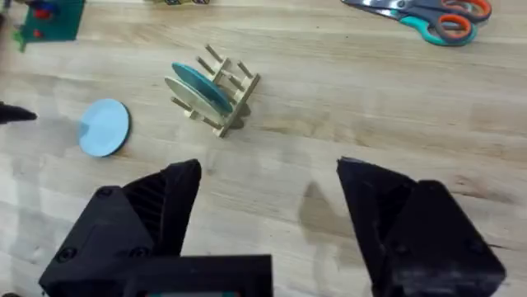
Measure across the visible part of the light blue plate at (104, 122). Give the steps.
Actual size ≈ 11.4 cm
Edges: (103, 99), (103, 155)
Size in pixels = 155 − 99 = 56 px
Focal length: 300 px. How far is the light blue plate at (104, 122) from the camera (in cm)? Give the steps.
Depth = focal length × actual size / size in pixels = 300 × 11.4 / 56 = 61.1 cm
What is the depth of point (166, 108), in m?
0.561
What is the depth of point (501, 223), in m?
0.390
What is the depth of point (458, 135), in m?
0.425
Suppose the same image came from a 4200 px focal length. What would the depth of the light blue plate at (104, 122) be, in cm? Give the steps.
Depth = focal length × actual size / size in pixels = 4200 × 11.4 / 56 = 855.0 cm
